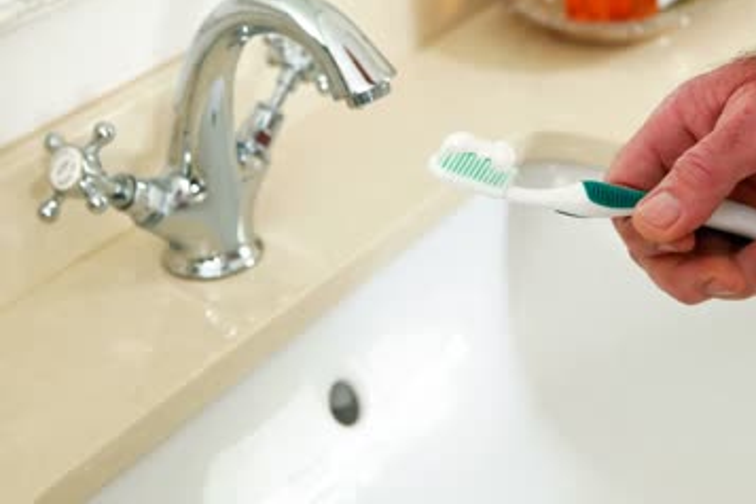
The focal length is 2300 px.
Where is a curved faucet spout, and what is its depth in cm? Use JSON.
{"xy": [212, 136], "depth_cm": 125.2}
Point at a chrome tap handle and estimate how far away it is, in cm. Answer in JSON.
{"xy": [79, 172], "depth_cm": 121.4}
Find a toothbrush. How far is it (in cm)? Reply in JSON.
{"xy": [570, 198], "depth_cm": 113.0}
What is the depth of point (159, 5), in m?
1.320
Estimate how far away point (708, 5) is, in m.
1.513
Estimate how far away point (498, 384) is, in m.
1.388
